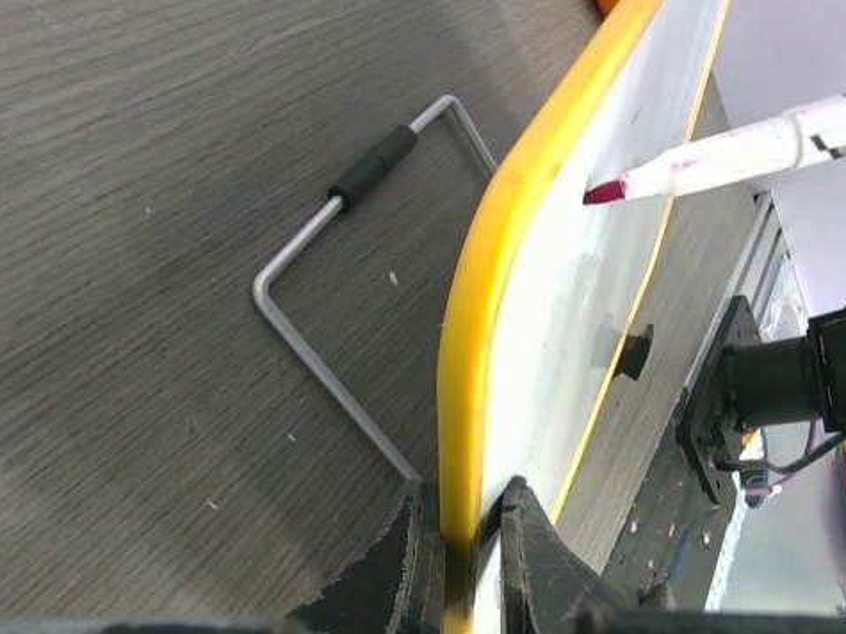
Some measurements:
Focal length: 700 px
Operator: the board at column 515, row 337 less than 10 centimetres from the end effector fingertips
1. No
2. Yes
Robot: 2. Yes
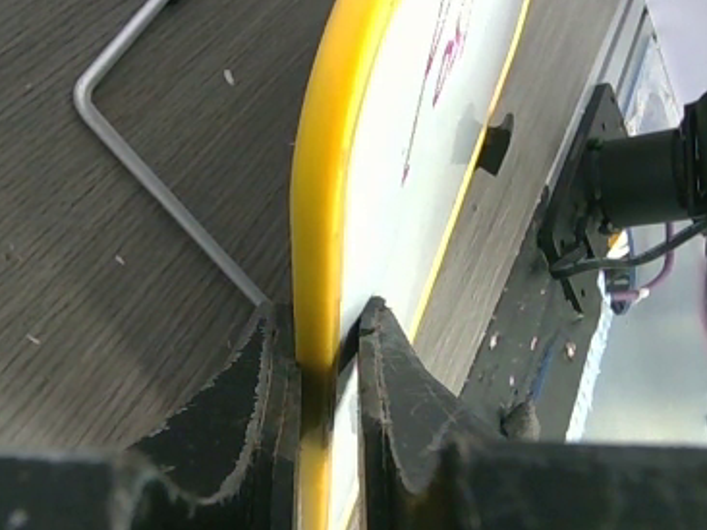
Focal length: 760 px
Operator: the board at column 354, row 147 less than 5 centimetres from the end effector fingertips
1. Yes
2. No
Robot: 2. No
